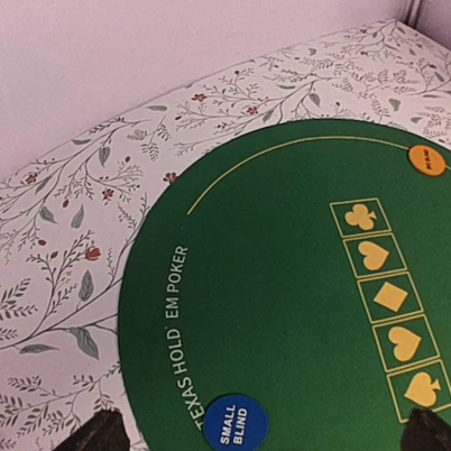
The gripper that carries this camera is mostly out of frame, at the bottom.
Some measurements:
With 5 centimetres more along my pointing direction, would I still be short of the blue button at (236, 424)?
yes
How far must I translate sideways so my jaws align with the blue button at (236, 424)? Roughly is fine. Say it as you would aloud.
two centimetres left
